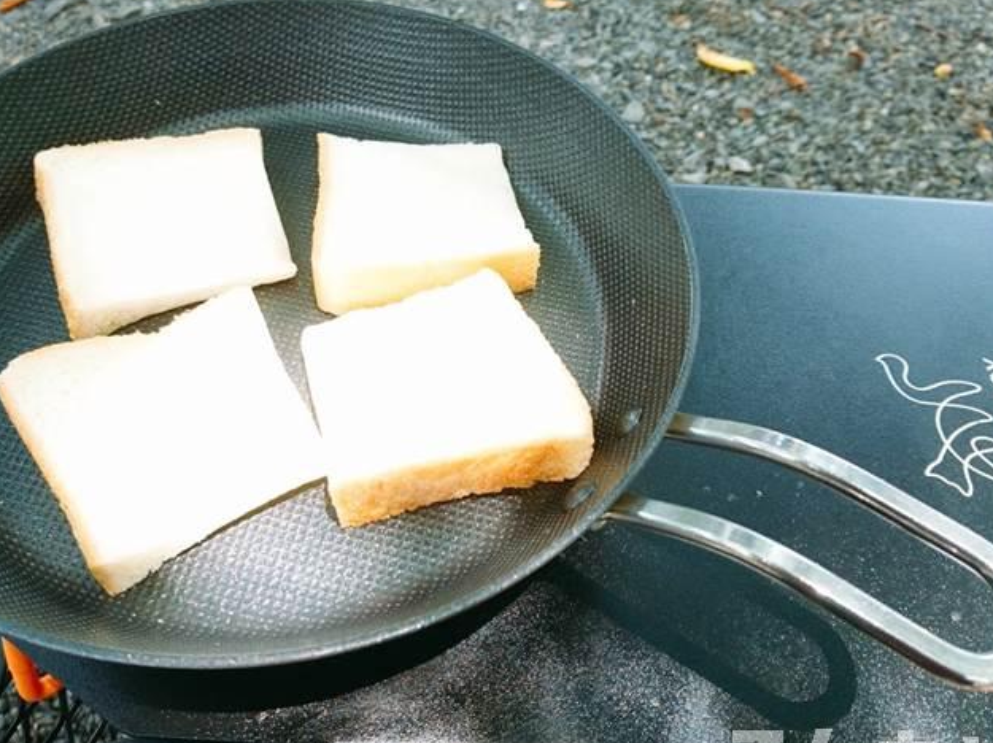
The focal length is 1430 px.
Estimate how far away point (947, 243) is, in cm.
42.4
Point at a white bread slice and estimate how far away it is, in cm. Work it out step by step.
Position in the image: (161, 432)
Edges: (37, 464), (301, 397)
Apparent size = sqrt((301 - 37)**2 + (464 - 397)**2) = 272 px
Physical size ~ 6.4 cm
Depth = focal length * physical size / apparent size = 1430 * 6.4 / 272 = 33.6 cm
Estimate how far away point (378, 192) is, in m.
0.39
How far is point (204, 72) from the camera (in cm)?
42.5
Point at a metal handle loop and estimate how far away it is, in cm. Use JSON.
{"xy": [836, 586], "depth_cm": 27.9}
